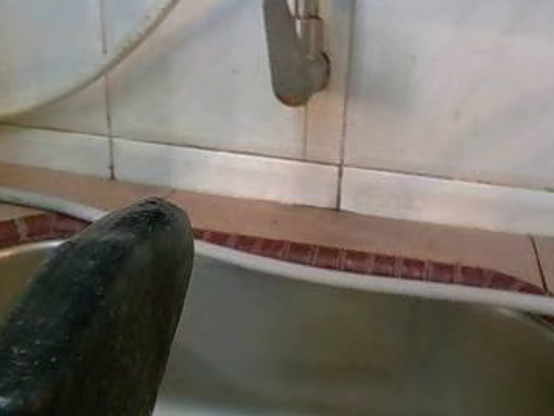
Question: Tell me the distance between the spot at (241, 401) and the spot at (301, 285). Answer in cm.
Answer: That's roughly 10.8 cm.

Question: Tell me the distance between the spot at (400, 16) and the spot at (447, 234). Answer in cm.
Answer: That's roughly 16.0 cm.

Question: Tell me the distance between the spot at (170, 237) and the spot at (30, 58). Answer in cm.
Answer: That's roughly 46.5 cm.

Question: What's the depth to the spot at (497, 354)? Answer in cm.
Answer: Estimated at 37.5 cm.

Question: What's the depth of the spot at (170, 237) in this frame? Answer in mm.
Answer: Approximately 91 mm.

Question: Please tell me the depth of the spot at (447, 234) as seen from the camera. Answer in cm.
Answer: That's 45.0 cm.

